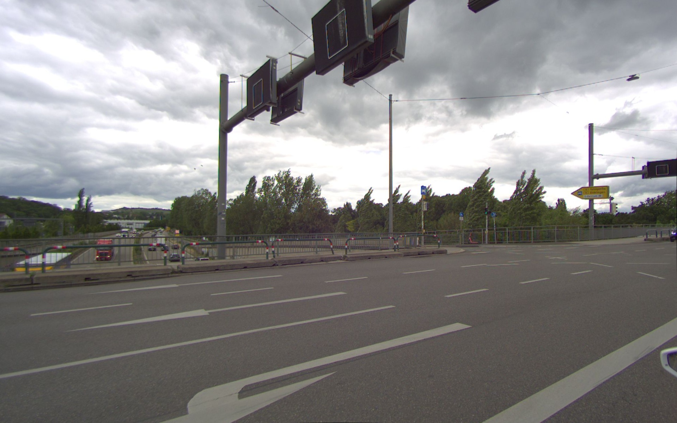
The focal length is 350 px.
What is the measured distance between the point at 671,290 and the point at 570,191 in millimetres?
28944

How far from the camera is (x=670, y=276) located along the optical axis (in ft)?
31.2

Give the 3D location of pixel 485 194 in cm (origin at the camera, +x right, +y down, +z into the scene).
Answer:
(1416, -181, 3412)

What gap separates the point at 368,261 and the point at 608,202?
2819cm

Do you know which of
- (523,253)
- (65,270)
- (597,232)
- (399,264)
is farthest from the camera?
(597,232)

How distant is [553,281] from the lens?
338 inches

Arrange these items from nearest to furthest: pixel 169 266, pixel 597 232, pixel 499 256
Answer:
pixel 169 266, pixel 499 256, pixel 597 232

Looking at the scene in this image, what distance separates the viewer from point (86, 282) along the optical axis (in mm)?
9723

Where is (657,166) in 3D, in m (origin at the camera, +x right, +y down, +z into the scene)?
(25.00, -3.64, 27.46)

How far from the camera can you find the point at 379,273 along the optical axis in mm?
10244

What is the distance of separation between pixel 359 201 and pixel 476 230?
18507mm

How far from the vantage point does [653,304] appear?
244 inches

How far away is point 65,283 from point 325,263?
308 inches

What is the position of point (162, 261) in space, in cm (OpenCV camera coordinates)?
(-668, 171, 1298)

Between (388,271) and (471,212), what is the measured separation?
2593 centimetres

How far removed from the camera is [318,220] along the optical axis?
58.1 metres

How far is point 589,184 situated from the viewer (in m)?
31.4

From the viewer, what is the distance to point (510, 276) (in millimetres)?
9456

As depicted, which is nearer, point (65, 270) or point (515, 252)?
point (65, 270)

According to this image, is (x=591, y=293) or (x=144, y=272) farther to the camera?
(x=144, y=272)

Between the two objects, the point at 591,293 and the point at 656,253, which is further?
the point at 656,253

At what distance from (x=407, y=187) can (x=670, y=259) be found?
129 feet

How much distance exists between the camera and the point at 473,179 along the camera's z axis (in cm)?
3510
